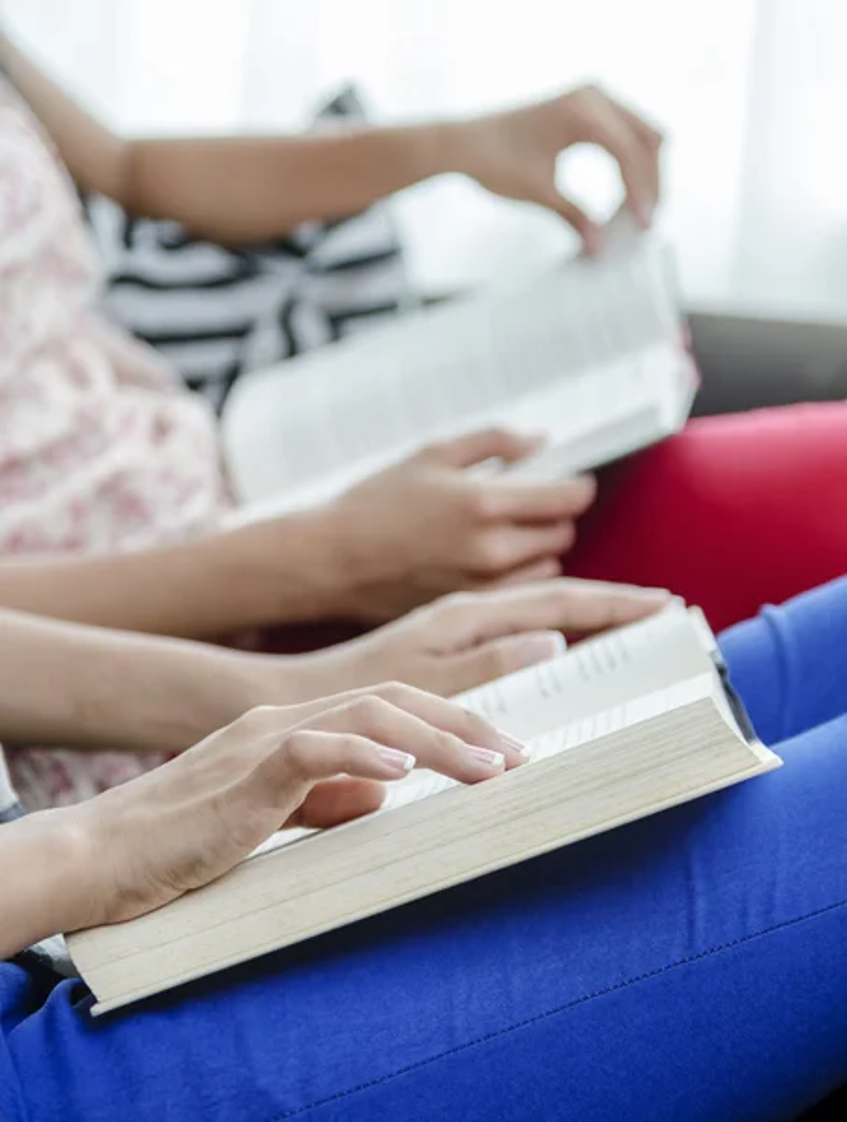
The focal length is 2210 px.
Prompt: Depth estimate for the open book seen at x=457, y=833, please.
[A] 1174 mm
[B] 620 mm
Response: B

